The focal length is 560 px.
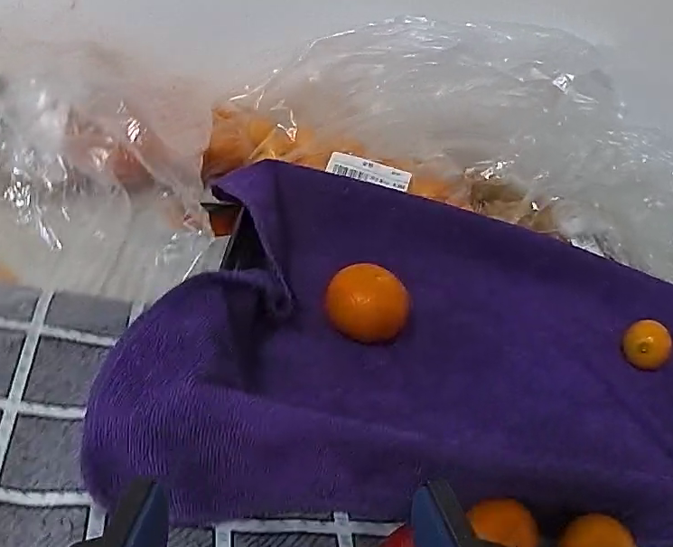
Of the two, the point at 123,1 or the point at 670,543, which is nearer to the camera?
the point at 670,543

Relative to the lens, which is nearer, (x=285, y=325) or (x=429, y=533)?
(x=429, y=533)

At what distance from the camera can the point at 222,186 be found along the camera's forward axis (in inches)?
12.03

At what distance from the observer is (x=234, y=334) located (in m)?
0.211

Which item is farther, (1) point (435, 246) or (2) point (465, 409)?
(1) point (435, 246)

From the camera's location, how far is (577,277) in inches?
14.26

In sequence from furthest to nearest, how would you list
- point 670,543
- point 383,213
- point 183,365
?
point 383,213, point 670,543, point 183,365

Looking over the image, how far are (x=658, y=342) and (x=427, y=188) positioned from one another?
187 millimetres

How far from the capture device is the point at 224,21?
0.402 meters

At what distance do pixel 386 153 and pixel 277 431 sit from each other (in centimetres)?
27.1

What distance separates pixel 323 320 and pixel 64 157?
16.3 centimetres

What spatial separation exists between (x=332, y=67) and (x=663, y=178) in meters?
0.297

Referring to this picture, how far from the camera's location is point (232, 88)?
0.429 m

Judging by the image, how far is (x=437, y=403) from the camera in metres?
0.241

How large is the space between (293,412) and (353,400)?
0.063 metres

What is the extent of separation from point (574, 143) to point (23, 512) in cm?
45.6

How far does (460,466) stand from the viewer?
17.7cm

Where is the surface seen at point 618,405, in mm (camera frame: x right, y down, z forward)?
(161, 69, 280)

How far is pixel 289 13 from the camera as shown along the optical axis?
405mm

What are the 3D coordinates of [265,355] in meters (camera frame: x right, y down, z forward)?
(-0.030, 0.035, 0.234)

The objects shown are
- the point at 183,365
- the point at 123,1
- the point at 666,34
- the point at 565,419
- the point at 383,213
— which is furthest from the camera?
the point at 666,34

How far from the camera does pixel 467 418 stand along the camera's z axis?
9.42 inches

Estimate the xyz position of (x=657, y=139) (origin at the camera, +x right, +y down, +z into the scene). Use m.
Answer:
(0.283, -0.126, 0.423)
